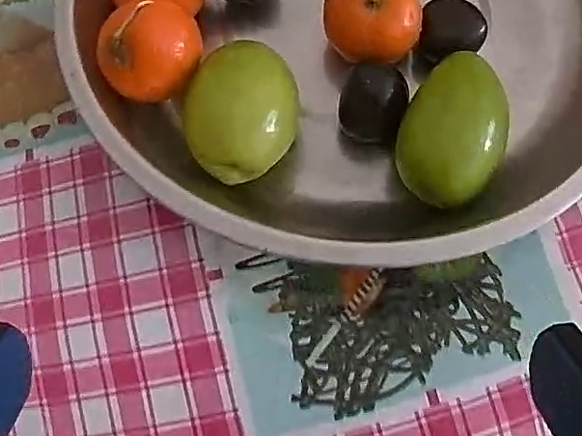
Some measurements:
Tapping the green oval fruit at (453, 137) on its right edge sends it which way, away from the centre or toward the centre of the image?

toward the centre

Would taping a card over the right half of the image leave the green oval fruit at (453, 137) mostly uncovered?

no

